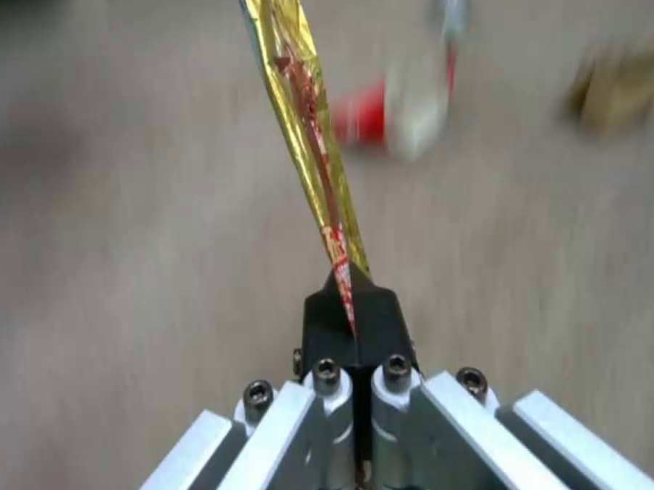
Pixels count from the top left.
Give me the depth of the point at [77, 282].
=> 29.9 centimetres
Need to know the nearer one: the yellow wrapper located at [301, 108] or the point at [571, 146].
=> the yellow wrapper located at [301, 108]
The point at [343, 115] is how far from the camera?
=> 40.5 centimetres
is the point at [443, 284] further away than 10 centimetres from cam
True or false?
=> true
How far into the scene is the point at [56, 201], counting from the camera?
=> 35.1 centimetres
